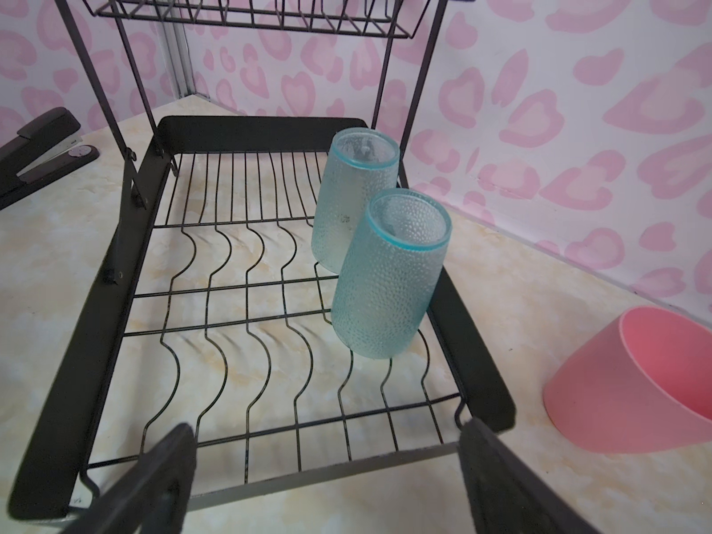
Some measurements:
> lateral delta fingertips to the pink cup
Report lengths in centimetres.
19.9 right
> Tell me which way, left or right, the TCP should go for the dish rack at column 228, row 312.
left
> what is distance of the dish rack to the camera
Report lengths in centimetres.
27.6
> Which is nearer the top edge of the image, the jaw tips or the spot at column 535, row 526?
the jaw tips
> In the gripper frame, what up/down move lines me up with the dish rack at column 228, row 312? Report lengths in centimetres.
7.1 down
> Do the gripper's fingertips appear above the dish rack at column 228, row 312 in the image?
no
